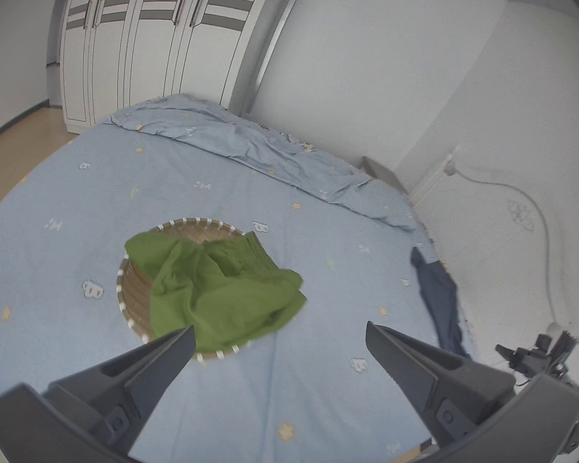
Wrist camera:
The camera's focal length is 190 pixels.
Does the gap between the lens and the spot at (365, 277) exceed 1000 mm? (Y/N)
N

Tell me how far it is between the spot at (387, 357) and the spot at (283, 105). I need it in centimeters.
175.3 cm

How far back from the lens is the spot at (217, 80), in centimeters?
87.4 cm

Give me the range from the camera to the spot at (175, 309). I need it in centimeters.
20.6 cm

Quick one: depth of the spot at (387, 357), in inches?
2.8 in

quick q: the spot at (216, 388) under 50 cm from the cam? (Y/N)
Y

